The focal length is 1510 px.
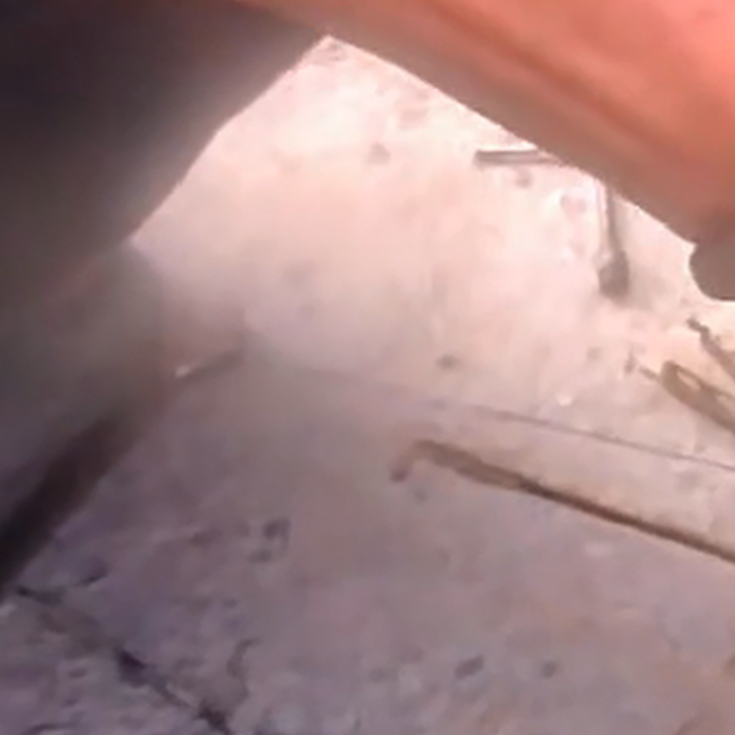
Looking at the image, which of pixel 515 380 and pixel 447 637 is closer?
pixel 447 637

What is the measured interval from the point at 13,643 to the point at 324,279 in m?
0.242

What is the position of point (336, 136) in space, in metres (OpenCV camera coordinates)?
(-0.017, -0.125, 0.825)

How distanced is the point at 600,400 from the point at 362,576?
14.4 centimetres

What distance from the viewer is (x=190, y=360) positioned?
27.77 inches

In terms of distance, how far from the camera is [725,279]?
0.326 metres

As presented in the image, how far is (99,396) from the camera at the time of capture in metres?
0.692

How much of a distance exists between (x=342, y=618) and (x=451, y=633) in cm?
4.5

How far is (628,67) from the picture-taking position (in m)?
0.307

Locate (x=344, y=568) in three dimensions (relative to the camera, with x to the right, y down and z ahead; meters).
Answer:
(-0.010, 0.085, 0.635)

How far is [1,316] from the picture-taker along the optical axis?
0.713 meters

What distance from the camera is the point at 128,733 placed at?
1.934 ft

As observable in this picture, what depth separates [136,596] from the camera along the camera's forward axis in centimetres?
62.8

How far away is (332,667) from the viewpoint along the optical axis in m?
0.606

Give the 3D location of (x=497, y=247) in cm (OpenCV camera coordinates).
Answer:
(6.6, -6.1, 77.1)

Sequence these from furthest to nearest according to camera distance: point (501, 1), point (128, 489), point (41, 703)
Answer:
1. point (128, 489)
2. point (41, 703)
3. point (501, 1)

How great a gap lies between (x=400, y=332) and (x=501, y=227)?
9.3 cm

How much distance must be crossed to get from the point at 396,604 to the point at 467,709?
55mm

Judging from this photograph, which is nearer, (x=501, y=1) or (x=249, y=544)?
(x=501, y=1)

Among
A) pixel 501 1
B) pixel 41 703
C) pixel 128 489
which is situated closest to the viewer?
pixel 501 1

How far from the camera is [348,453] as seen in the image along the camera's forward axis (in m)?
0.671

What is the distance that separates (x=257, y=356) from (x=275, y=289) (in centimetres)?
5.1

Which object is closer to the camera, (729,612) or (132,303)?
(729,612)
